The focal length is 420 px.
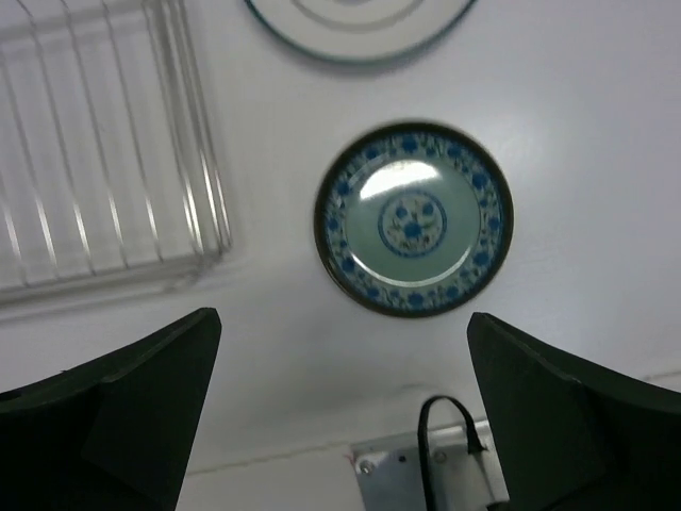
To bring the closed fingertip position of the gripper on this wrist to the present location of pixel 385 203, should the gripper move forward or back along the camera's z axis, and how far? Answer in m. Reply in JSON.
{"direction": "forward", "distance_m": 0.182}

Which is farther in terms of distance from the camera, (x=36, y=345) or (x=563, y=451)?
(x=36, y=345)

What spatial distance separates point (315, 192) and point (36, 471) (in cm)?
28.7

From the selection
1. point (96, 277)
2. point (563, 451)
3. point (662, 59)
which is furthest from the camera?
point (96, 277)

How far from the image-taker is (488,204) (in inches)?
12.68

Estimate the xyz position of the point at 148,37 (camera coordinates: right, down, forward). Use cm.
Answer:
(-16.1, -18.0, 33.4)

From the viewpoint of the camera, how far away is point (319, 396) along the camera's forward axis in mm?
351

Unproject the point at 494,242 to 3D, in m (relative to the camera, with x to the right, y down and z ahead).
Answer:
(0.112, -0.014, 0.322)

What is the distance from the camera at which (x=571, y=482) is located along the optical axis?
0.266 feet

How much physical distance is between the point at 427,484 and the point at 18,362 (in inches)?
14.45

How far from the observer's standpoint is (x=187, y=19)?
13.04 inches

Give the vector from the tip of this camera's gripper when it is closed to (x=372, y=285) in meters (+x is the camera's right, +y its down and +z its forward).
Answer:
(0.022, -0.002, 0.184)

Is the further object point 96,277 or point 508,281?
point 96,277

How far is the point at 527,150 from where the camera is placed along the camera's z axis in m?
0.321

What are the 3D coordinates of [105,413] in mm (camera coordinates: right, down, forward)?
(-47, 30, 81)

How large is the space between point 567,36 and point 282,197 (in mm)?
250

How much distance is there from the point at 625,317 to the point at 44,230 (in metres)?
0.486

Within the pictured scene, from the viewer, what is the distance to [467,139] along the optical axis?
1.028 ft

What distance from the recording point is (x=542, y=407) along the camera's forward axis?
0.307 feet

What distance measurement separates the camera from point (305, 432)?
13.96 inches

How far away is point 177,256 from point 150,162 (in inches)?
3.15

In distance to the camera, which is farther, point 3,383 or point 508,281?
point 3,383

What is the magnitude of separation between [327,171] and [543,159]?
167mm

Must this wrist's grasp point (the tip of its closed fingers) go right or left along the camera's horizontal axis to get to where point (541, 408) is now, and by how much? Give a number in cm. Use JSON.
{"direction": "right", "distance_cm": 4.6}

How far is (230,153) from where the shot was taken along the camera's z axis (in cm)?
33.8

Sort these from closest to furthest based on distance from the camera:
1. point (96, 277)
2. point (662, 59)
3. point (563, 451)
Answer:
point (563, 451), point (662, 59), point (96, 277)

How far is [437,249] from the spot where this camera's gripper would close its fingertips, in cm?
20.0
